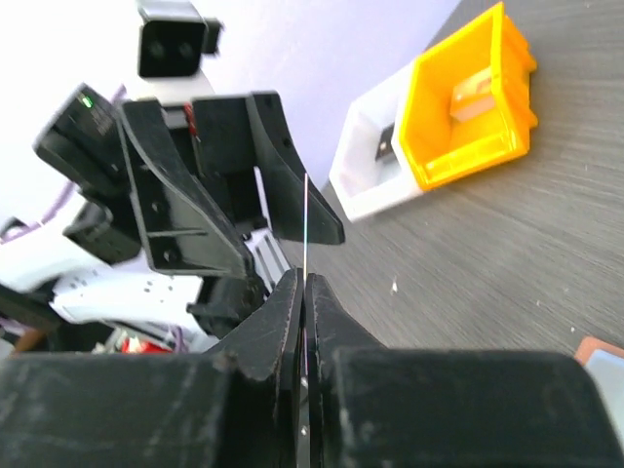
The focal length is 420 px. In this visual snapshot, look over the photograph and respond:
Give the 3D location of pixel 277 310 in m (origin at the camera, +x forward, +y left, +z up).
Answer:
(0.105, 0.009, -0.019)

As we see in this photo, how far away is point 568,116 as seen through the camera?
0.40 metres

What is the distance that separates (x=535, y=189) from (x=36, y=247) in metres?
0.49

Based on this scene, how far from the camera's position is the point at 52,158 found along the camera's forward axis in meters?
0.31

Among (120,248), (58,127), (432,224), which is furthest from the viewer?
(432,224)

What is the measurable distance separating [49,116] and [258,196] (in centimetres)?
50.9

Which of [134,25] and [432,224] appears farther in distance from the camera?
[432,224]

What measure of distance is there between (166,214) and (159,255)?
0.080ft

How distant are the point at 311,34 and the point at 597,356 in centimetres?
62.2

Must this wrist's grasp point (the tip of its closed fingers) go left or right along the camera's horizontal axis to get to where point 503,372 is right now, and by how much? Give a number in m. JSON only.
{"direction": "right", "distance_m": 0.018}

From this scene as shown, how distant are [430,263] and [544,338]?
0.493 ft

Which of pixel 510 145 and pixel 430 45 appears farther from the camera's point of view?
pixel 430 45

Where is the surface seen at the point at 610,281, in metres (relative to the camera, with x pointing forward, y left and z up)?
(0.299, -0.214, -0.034)

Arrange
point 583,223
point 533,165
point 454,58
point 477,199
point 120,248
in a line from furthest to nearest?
point 454,58, point 477,199, point 533,165, point 120,248, point 583,223

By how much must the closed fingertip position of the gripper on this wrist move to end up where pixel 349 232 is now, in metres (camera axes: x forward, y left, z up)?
(0.458, -0.057, 0.020)

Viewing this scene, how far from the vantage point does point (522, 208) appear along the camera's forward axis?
39.1 centimetres

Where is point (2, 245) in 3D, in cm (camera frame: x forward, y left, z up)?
(46.1, 34.3, -1.2)

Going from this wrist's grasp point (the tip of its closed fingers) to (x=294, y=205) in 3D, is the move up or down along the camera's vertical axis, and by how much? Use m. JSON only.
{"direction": "up", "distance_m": 0.035}

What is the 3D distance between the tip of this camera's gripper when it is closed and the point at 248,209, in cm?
16.1

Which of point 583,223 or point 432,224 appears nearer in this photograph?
point 583,223

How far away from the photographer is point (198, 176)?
0.882 ft

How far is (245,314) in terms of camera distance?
1.584ft

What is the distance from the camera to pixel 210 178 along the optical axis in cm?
27.2

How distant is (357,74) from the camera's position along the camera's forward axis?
74.6 centimetres

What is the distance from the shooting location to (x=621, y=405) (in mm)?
251

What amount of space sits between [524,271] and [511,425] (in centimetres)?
36.6

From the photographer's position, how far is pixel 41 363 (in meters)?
0.03
